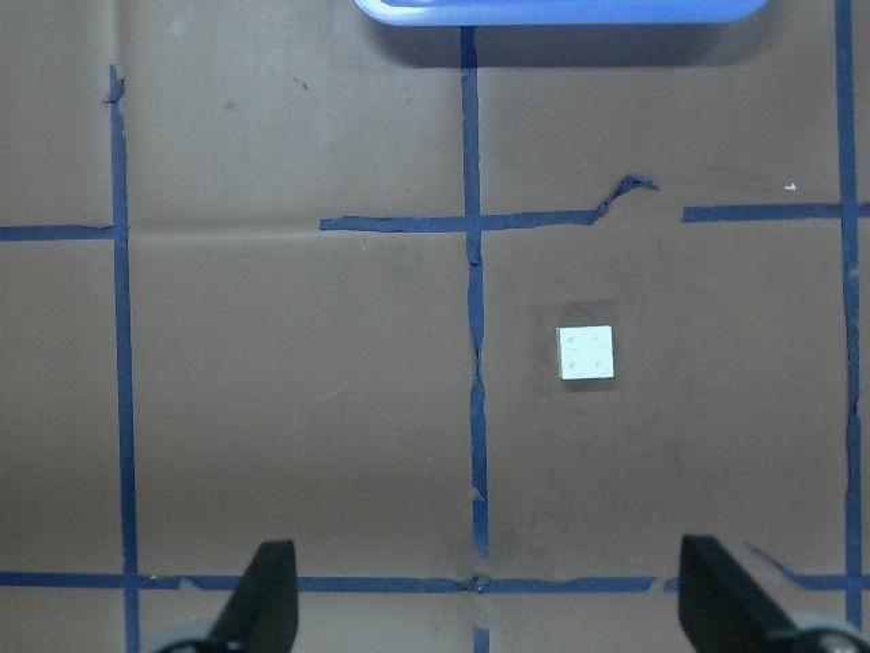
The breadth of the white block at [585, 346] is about 3.4 cm.
